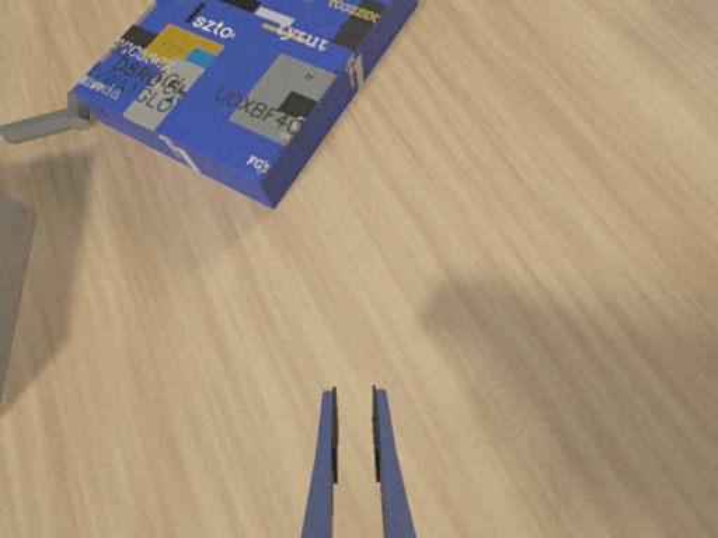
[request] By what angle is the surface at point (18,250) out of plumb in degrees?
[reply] 0°
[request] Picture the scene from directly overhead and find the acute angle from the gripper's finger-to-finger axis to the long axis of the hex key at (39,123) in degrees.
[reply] 13°
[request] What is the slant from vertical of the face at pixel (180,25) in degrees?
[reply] 90°
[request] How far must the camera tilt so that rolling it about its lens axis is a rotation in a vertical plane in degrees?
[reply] 69°
